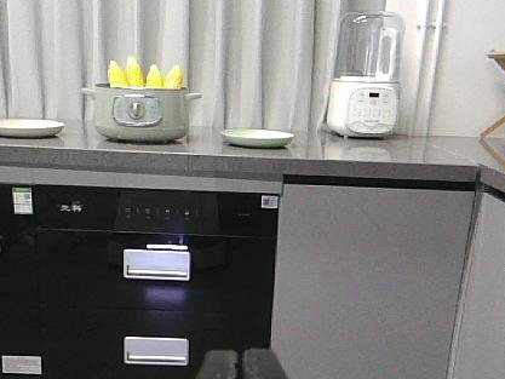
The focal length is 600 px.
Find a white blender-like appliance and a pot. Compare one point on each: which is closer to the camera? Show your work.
White blender-like appliance: at (365, 92), depth ≈ 178.1 cm
Pot: at (130, 114), depth ≈ 146.3 cm
Comparison: 146.3 < 178.1
Closer: pot
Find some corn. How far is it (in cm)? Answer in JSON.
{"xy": [154, 75], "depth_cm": 163.3}
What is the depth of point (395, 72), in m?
1.81
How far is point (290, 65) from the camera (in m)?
1.96
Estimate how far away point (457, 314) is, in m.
1.54
